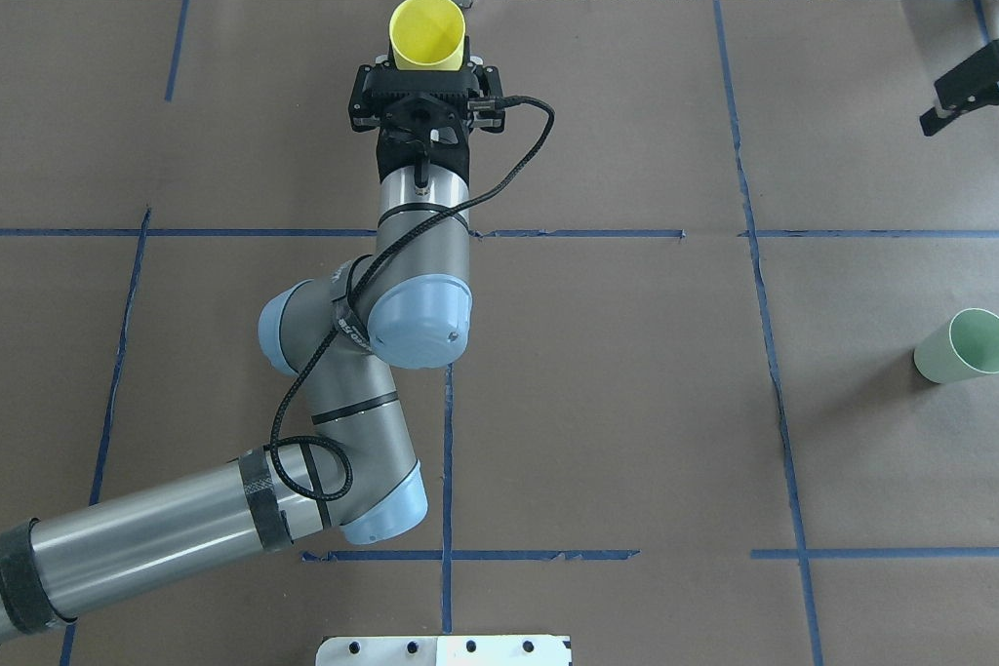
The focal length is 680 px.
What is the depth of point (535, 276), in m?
0.88
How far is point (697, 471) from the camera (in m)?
0.79
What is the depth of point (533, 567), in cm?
75.3
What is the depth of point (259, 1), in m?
1.03
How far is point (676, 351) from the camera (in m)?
0.84
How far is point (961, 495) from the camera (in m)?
0.79
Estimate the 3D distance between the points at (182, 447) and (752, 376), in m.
0.68
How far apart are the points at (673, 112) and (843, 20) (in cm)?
32.2
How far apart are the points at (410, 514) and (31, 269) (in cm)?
63.8
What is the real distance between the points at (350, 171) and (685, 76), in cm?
50.2
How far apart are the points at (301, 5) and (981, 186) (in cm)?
99.9
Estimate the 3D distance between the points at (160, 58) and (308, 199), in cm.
32.6
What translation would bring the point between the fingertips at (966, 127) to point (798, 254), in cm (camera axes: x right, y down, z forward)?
-3.5, 9.8, 25.1
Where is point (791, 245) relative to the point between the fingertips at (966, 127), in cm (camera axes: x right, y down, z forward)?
-4.1, 8.5, 25.6
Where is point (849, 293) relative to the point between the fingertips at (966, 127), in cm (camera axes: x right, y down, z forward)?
2.0, 14.8, 23.1
